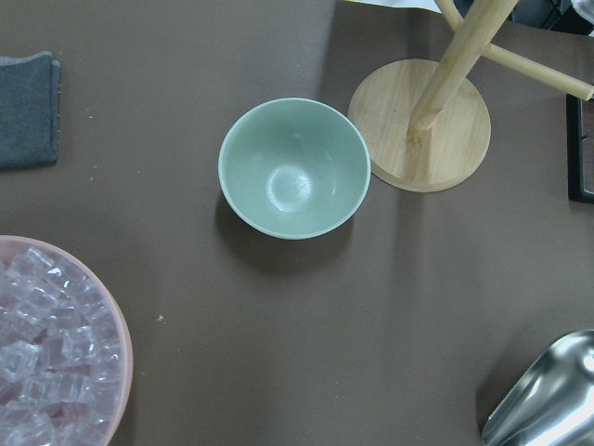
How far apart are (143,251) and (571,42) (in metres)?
0.53

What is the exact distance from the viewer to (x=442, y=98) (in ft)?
1.27

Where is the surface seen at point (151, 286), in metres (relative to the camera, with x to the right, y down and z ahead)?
(-0.136, 0.060, 0.400)

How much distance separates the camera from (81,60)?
0.46 metres

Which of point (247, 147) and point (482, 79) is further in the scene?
point (482, 79)

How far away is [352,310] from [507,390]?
0.15 meters

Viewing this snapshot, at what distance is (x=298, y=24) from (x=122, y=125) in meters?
0.22

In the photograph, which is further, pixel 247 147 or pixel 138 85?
pixel 138 85

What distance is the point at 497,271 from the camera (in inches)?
16.42

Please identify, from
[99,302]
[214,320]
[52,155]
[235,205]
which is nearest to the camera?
[99,302]

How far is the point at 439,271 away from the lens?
1.361 feet

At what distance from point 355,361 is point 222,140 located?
0.25 metres

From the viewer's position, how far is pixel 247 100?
45.6 centimetres

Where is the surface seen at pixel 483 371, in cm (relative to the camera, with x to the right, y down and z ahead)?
(16.9, 13.6, 39.1)

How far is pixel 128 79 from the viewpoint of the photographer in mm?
457

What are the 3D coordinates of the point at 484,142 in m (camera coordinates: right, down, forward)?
(0.192, -0.082, 0.444)

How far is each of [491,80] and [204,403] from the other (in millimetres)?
444

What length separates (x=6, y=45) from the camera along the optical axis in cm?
46.2

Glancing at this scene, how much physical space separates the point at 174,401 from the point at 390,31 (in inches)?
17.47

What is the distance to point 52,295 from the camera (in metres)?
0.32

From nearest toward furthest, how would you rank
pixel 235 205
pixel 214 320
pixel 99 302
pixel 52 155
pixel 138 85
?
pixel 99 302, pixel 235 205, pixel 214 320, pixel 52 155, pixel 138 85

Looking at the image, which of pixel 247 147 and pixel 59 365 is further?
pixel 247 147

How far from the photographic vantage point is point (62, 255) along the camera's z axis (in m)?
0.31
